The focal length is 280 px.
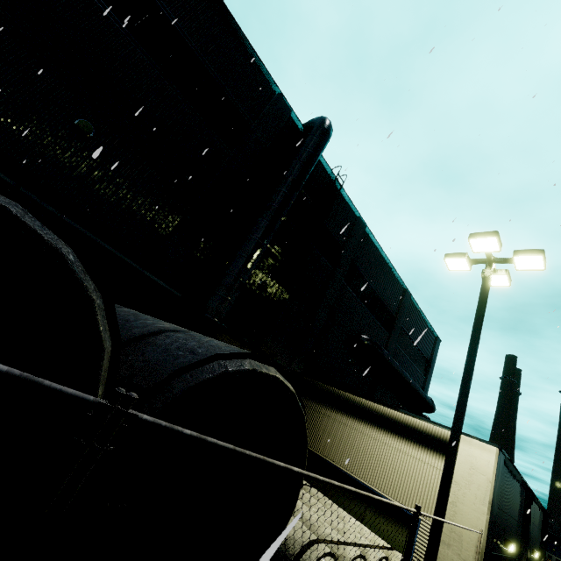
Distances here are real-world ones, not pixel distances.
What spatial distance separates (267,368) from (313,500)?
6.50 m

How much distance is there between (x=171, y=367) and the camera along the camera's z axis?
6.70 ft

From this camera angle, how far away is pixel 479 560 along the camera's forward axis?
652 centimetres

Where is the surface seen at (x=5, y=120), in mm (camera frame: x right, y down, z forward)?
(-6850, -3988, 6992)

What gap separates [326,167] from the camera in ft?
49.5

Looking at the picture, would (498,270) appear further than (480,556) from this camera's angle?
Yes

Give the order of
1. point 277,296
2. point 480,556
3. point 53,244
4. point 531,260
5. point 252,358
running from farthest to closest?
point 277,296 > point 531,260 > point 480,556 > point 252,358 > point 53,244

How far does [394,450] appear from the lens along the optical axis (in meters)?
9.03

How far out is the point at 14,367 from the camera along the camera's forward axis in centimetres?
354

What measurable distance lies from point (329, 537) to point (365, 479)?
4521 mm

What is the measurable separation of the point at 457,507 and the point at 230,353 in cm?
878

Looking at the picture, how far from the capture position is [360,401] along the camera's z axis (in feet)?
34.9

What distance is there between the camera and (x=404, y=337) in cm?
2212

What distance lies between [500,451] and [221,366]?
917 cm

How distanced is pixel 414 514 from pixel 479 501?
15.8ft

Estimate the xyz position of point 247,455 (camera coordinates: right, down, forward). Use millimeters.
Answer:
(-239, 1274, 2043)

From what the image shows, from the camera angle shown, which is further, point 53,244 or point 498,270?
point 498,270

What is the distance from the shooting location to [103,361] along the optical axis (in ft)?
5.28

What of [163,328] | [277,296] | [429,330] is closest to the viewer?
[163,328]

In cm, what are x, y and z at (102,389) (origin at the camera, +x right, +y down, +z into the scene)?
(-106, 65, 167)

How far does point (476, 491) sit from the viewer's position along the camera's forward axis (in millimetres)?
7203

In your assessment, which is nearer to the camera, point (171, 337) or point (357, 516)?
point (171, 337)

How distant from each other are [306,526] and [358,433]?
16.7ft
